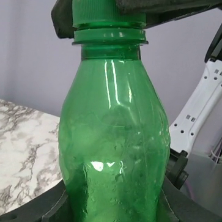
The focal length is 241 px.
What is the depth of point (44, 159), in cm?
53.5
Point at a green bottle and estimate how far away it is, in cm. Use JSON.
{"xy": [115, 152], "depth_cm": 9.3}
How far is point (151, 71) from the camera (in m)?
0.674
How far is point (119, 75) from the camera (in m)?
0.095
